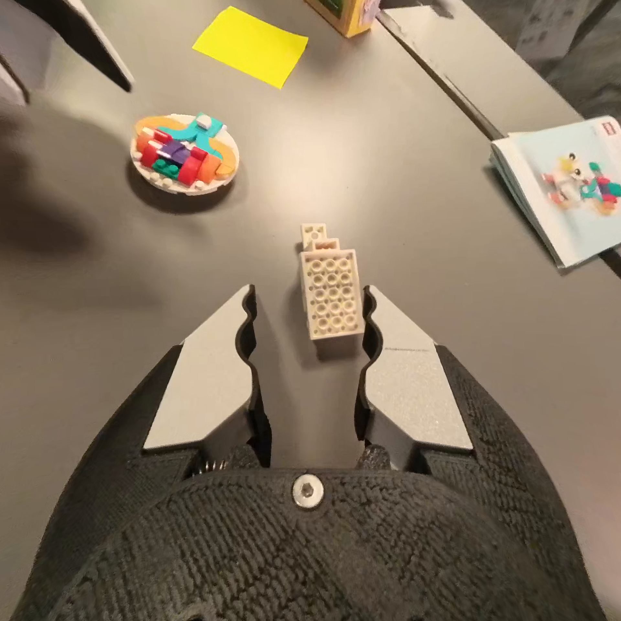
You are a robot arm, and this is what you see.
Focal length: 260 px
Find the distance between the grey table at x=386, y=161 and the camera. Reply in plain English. In camera coordinates, the grey table at x=386, y=161 has a depth of 0.219m.
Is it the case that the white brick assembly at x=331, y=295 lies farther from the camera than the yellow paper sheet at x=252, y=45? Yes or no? no
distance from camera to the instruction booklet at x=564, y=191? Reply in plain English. The range from the camera to the instruction booklet at x=564, y=191 is 0.237m.
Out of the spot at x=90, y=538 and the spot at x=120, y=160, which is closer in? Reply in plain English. Of the spot at x=90, y=538 and the spot at x=120, y=160, nearest the camera position is the spot at x=90, y=538.
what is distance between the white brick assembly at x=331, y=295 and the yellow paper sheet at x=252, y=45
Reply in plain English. The straight-line distance between the white brick assembly at x=331, y=295 and the yellow paper sheet at x=252, y=45 is 0.250m.
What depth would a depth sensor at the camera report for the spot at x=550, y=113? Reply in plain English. Relative to the camera, the spot at x=550, y=113 sits at a depth of 0.306m.
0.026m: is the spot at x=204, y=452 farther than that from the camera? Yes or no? yes
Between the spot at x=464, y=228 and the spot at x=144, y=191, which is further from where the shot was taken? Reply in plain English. Ranking the spot at x=144, y=191 and the spot at x=464, y=228 by depth, the farther comes out as the spot at x=464, y=228.
